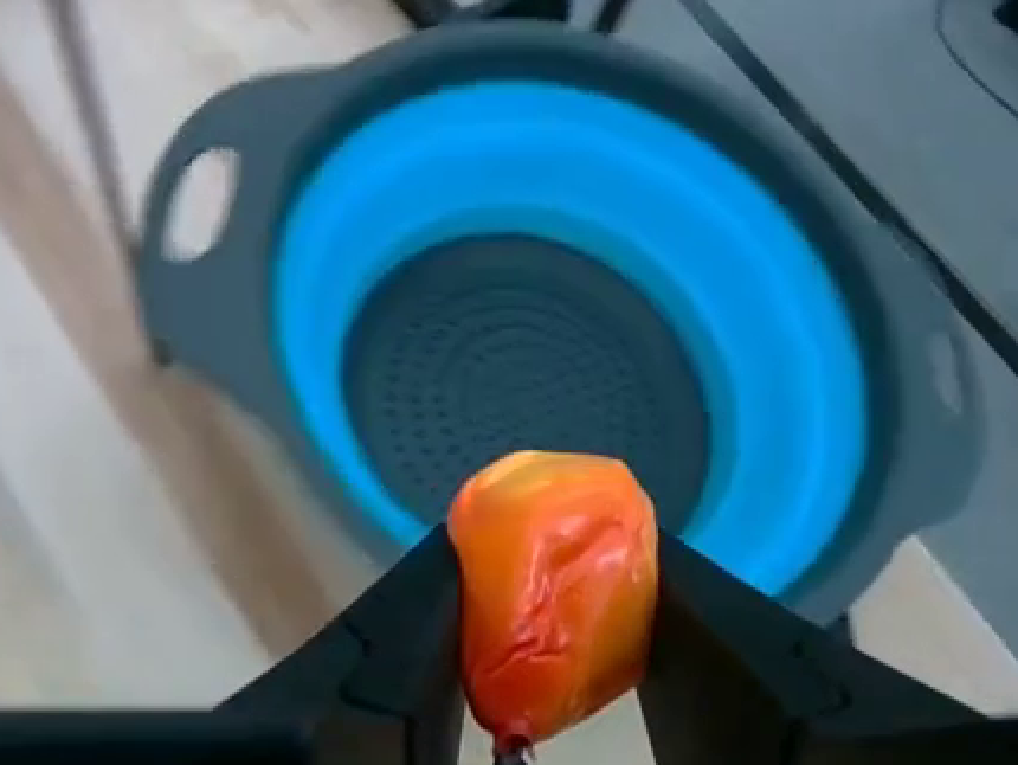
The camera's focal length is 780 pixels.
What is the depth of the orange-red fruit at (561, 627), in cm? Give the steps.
Real size ≈ 3.3 cm
Edges: (545, 453), (570, 726)
Size in the image = √((570 - 545)² + (726 - 453)²) = 274 px
Distance from the camera = focal length × real size / size in the image = 780 × 3.3 / 274 = 9.4 cm
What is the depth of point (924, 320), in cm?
24.1
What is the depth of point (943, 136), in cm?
186.3
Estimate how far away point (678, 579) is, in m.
0.09
